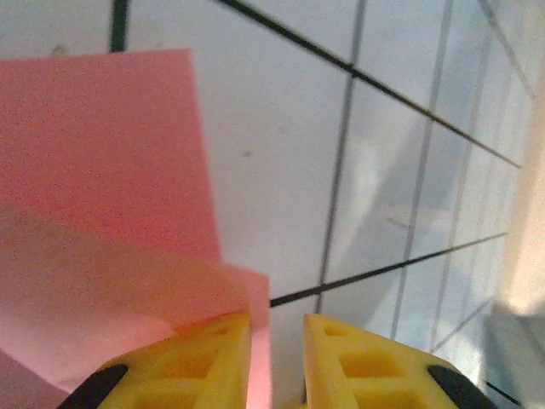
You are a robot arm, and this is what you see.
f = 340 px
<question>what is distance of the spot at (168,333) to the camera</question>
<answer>It's roughly 9.8cm from the lens.</answer>
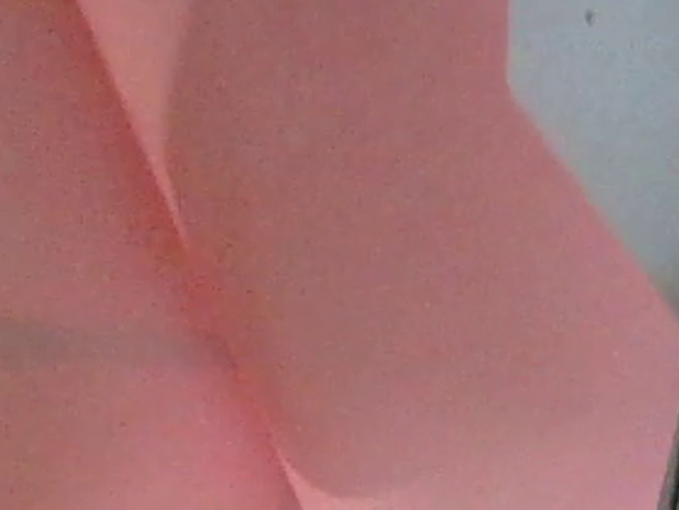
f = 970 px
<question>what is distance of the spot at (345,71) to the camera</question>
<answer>It's roughly 12.2cm from the lens.</answer>
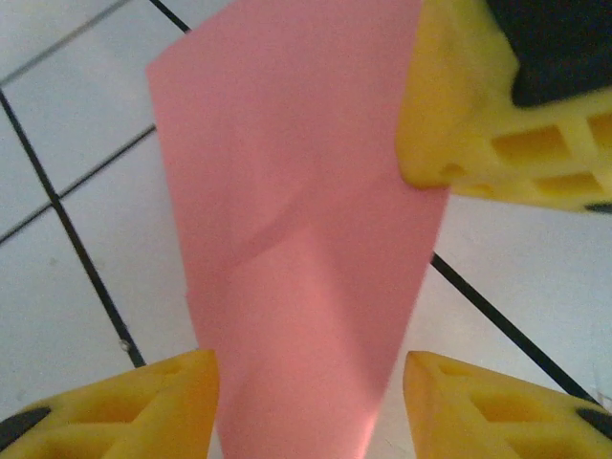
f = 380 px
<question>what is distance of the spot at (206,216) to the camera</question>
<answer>It's roughly 14.7cm from the lens.</answer>
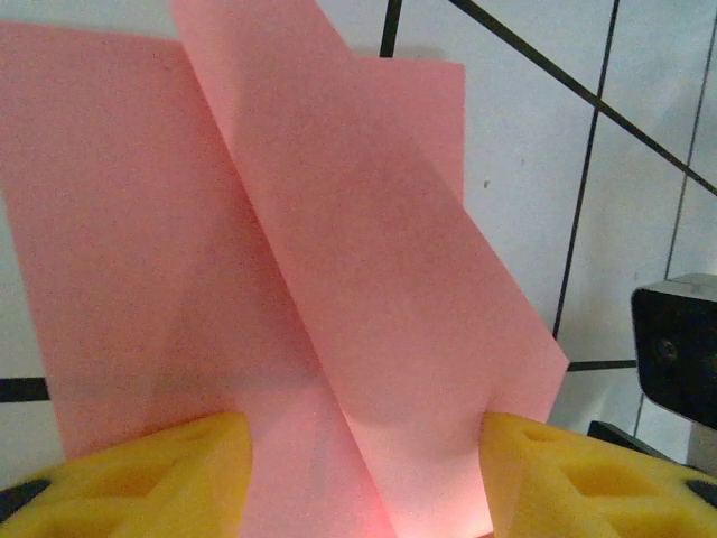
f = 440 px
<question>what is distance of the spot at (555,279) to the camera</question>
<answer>It's roughly 16.1cm from the lens.</answer>
